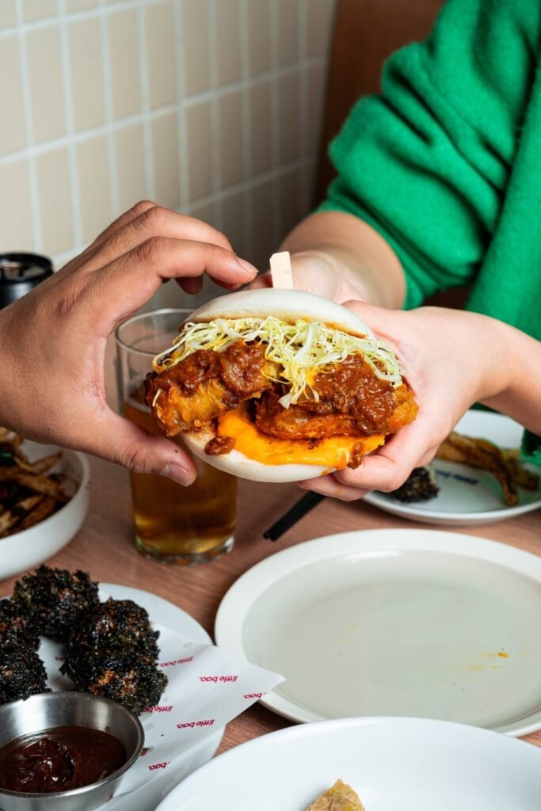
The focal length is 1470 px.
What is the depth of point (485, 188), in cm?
106.0
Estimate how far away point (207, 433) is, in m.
0.714
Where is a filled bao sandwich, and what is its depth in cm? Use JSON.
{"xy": [277, 386], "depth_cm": 72.1}
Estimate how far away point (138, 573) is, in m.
0.817
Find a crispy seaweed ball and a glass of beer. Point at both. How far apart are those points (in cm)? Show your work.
Crispy seaweed ball: pixel (120, 678), depth ≈ 68.1 cm
Glass of beer: pixel (161, 496), depth ≈ 80.6 cm
Difference across the image ≈ 7.7 cm
Depth difference = 80.6 - 68.1 = 12.5 cm
Straight-line distance = √(difference across the image² + depth difference²) = √(7.7² + 12.5²) = 14.7 cm
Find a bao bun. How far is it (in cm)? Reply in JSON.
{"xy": [284, 312], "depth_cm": 69.4}
